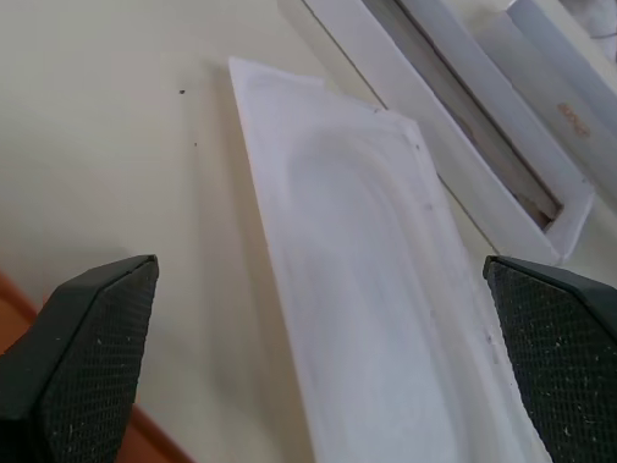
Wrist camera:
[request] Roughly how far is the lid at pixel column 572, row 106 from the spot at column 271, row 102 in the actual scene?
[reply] 263 mm.
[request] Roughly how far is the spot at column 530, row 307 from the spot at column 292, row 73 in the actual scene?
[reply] 132 mm.
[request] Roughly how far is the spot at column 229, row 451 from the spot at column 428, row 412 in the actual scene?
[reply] 67 mm.
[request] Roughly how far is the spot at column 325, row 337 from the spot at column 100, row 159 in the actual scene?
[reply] 75 mm.
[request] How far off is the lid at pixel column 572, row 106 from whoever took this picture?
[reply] 338 mm.
